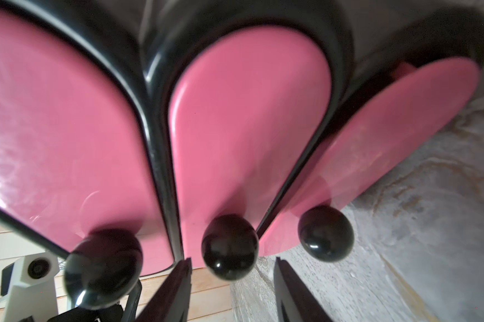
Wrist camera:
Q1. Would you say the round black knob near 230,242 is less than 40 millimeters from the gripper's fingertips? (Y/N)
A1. Y

